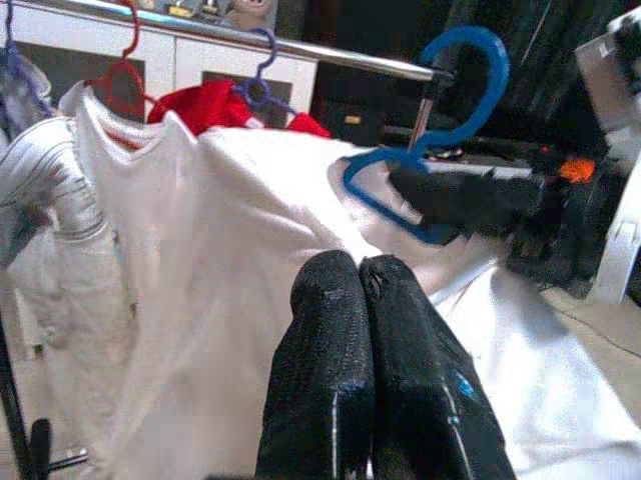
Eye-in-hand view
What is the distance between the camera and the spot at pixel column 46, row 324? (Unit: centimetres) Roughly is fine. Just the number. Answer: 52
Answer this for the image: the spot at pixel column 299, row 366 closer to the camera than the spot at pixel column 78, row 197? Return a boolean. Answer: true
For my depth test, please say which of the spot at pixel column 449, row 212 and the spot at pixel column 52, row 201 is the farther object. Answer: spot at pixel column 52, row 201
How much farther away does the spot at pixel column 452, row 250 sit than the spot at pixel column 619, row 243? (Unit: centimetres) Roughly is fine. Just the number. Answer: 4
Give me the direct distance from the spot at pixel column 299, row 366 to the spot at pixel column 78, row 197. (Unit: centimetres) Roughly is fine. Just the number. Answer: 44
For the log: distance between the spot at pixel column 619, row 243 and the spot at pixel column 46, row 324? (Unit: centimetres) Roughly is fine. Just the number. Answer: 61
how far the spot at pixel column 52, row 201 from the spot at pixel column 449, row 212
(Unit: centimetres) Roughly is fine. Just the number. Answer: 41
